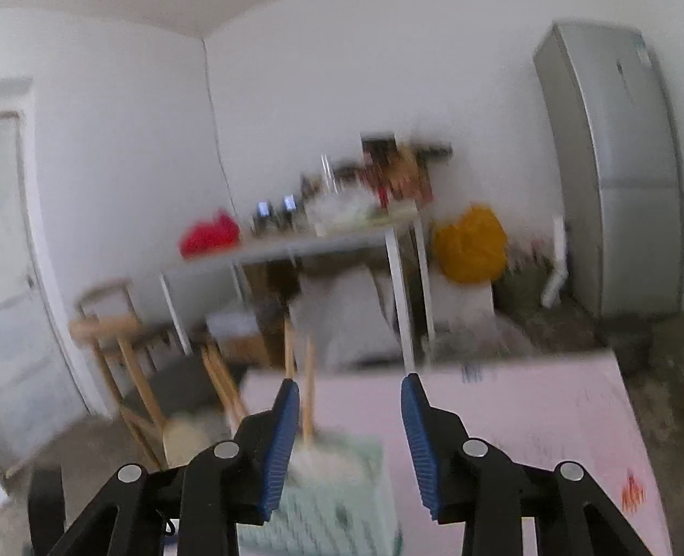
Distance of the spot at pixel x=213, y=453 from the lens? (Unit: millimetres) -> 69 mm
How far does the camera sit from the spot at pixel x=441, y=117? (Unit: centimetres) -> 189.1 cm
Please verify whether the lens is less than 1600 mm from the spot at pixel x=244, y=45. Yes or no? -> No
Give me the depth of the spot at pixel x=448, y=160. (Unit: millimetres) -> 1945 mm
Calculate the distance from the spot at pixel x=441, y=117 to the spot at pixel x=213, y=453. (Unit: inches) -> 87.2 in
